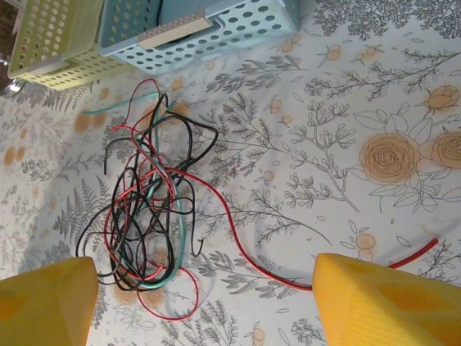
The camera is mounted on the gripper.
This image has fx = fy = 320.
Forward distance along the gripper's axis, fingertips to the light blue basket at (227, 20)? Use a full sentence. In the gripper's forward direction, the gap from the tips to the light blue basket at (227, 20) measures 0.238 m.
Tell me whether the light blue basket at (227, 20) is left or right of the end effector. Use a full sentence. Aligning the TCP with the light blue basket at (227, 20) requires a shift to the right.
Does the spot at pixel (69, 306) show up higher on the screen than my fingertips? No.
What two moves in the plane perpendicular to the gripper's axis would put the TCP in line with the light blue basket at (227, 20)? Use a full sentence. In the gripper frame, pointing the fingers straight at the light blue basket at (227, 20) calls for a shift of 0.024 m to the right and 0.055 m up.
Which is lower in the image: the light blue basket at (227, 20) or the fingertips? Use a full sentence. In the image, the fingertips appear lower than the light blue basket at (227, 20).
